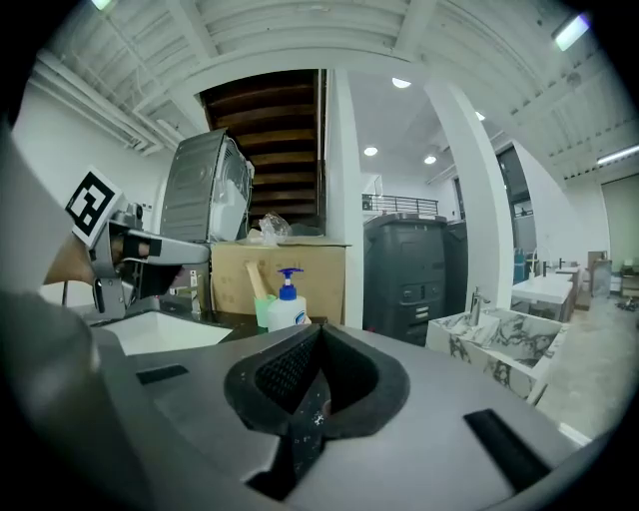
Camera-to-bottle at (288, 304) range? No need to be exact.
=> 244 millimetres
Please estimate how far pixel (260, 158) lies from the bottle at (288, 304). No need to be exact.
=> 2083 millimetres
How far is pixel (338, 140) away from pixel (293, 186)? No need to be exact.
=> 1367 millimetres
